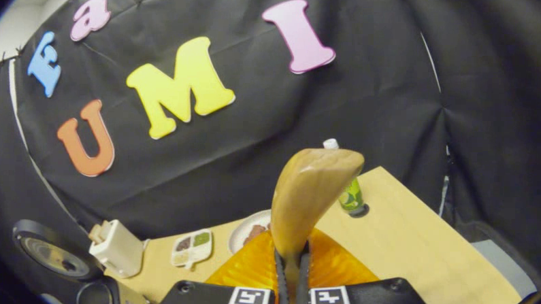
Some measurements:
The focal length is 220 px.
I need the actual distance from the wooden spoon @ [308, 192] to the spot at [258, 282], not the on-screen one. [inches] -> 2.1 in.
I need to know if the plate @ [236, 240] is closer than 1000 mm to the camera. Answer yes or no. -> Yes.
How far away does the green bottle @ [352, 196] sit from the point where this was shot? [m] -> 0.458 m.
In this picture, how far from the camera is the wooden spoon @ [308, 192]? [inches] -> 3.6 in.
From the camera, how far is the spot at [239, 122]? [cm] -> 70.3 cm.
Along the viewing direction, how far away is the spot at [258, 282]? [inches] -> 3.2 in.
